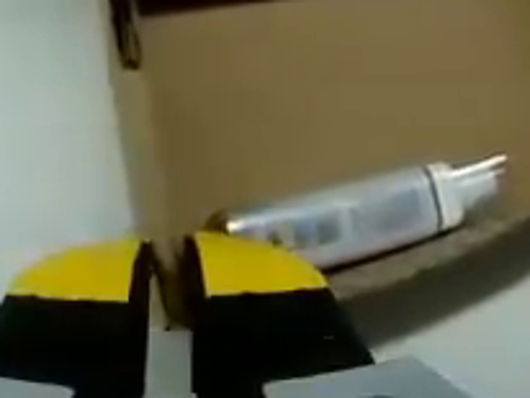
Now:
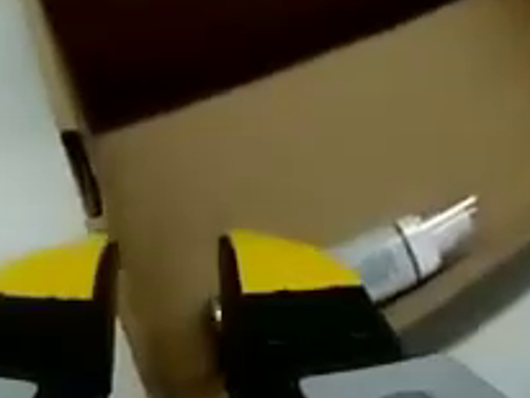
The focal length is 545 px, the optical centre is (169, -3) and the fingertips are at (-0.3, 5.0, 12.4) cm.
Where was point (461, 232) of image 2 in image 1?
[485, 191]
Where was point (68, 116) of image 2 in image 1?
out of view
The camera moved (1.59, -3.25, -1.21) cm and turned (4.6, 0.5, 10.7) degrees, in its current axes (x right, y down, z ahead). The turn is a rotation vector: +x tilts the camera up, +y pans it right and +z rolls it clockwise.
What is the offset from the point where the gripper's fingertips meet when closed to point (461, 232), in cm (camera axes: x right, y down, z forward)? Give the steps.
In image 1: (485, 191)
Lens distortion: too large to triangulate
Depth ≈ 18.8 cm
Right of the camera ≈ 12.2 cm
Down from the camera ≈ 9.8 cm
From the fingertips = (right, down, depth) − fingertips = (12.2, 9.8, 18.8) − (-0.3, 5.0, 12.4) = (12.5, 4.8, 6.4) cm
If I closed now, would that point be between the fingertips? no
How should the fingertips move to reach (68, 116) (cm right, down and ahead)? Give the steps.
In image 1: out of view, so can't triangulate
Depth ≈ 16.3 cm
Right of the camera ≈ -3.1 cm
Down from the camera ≈ 3.7 cm
From the fingertips = (right, down, depth) − fingertips = (-3.1, 3.7, 16.3) − (-0.3, 5.0, 12.4) = (-2.8, -1.3, 3.9) cm
If I closed now, would that point be between the fingertips? no
